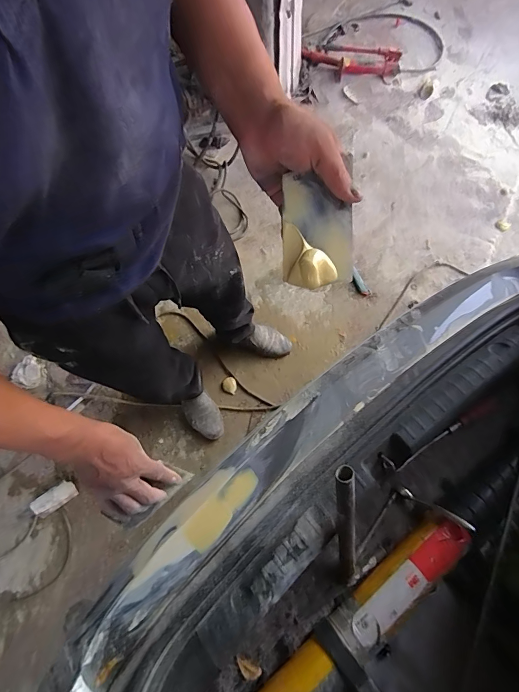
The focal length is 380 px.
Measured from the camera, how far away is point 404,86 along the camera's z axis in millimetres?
1944

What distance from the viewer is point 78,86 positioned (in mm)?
234

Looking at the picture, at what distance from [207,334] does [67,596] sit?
90.9 centimetres

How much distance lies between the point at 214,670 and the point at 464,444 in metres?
0.586

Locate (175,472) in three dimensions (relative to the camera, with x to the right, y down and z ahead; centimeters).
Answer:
(-13.5, 20.4, 60.9)

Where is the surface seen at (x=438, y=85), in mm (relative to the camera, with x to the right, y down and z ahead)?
(904, -1316, 1912)

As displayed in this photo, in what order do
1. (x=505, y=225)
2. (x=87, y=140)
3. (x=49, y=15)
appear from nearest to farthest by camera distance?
(x=49, y=15) < (x=87, y=140) < (x=505, y=225)

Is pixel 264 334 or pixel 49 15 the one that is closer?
pixel 49 15

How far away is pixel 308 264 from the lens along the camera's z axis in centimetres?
38.7

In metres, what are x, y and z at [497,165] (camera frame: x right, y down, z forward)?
(1.082, -0.818, 1.720)

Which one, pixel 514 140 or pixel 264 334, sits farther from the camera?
pixel 514 140

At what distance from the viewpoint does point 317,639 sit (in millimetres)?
596

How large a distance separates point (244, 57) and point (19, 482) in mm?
1339

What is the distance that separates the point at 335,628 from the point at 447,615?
21.3cm

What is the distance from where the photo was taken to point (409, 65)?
2005mm

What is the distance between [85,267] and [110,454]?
0.287 metres

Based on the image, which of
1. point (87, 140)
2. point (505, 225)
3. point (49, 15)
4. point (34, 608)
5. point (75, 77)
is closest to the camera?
point (49, 15)

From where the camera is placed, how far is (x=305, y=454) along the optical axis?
0.649 meters

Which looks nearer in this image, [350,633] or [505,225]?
[350,633]

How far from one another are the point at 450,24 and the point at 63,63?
2783 millimetres

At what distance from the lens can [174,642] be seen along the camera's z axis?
0.521 metres

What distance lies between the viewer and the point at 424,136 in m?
1.795

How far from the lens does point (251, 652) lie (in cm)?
56.1
